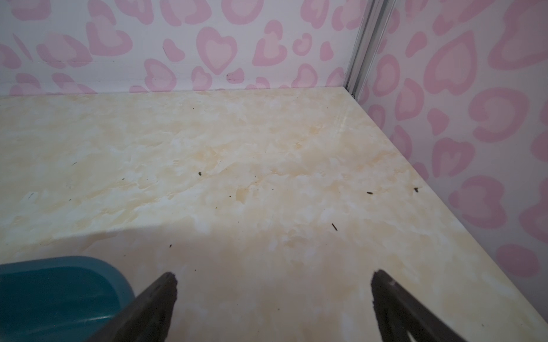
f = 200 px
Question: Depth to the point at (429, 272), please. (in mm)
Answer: The depth is 186 millimeters.

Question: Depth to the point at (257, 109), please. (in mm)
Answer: The depth is 350 millimeters.

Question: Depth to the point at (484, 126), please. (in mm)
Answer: The depth is 246 millimeters.

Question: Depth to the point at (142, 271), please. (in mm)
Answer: The depth is 169 millimeters.

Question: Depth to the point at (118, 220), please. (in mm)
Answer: The depth is 198 millimeters.

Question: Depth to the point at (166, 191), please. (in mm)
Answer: The depth is 225 millimeters.

